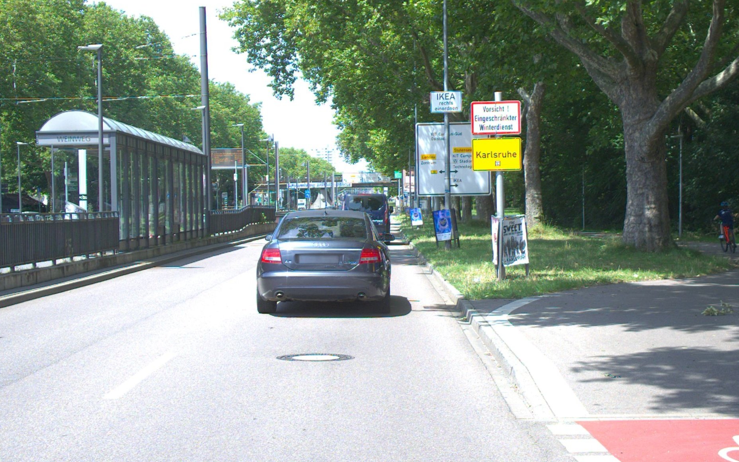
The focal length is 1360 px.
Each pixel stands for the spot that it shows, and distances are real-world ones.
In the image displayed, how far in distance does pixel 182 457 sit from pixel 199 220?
34.4 m

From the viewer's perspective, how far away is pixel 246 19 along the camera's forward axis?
67836mm

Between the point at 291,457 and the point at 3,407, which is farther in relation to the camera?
the point at 3,407

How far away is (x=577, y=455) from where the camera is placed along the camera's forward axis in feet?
27.7

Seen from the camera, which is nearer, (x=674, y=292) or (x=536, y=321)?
(x=536, y=321)

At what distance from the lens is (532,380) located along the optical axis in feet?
37.8

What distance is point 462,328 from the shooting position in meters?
16.7

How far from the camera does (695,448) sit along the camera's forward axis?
8760 mm

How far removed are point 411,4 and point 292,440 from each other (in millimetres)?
42672

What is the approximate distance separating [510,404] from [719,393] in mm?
1695

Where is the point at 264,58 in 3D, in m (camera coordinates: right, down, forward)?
(-5.28, -8.66, 68.39)

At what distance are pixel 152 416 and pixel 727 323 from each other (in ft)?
25.6

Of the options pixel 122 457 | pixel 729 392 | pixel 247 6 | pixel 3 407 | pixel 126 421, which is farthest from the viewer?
pixel 247 6

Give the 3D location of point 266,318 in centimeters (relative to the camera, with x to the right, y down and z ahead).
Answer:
(-136, 115, 1792)

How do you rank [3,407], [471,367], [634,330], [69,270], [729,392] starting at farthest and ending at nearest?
[69,270] → [634,330] → [471,367] → [729,392] → [3,407]

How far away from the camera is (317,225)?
59.2ft

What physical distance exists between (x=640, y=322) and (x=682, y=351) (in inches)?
107

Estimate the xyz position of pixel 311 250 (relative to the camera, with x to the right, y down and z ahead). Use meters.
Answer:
(-0.74, 0.25, 17.45)

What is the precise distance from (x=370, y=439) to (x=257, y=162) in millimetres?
55290

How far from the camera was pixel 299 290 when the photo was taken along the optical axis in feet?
57.1

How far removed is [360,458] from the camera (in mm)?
8268

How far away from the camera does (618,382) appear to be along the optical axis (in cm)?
1144

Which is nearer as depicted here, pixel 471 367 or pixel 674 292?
pixel 471 367
